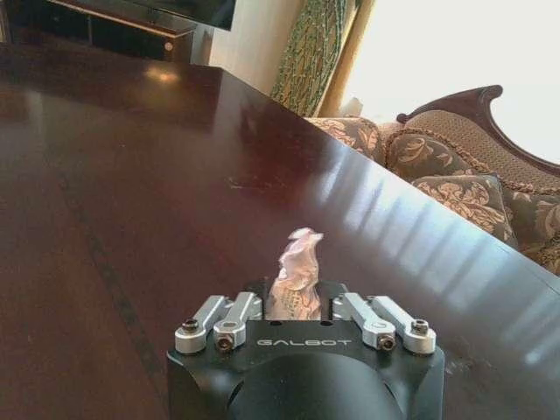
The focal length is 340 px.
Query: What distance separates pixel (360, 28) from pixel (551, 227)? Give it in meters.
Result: ~1.813m
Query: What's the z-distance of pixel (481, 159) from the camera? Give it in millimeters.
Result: ~1339mm
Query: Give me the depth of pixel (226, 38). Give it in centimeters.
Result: ~237.5cm
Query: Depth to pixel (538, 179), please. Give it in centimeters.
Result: ~122.5cm
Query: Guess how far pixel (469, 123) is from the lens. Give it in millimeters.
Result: ~1449mm
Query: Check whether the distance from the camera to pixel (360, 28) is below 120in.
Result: Yes
